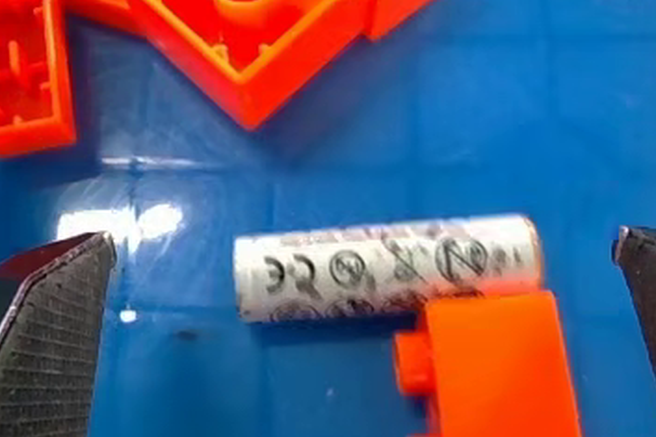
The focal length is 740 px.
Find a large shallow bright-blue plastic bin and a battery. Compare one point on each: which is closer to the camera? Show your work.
Large shallow bright-blue plastic bin: pixel (627, 60), depth: about 14.3 cm
Battery: pixel (359, 270), depth: about 11.8 cm
Depths: 11.8 < 14.3
Closer: battery
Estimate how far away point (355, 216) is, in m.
0.136
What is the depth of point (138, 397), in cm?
12.7
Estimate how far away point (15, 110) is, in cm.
13.8
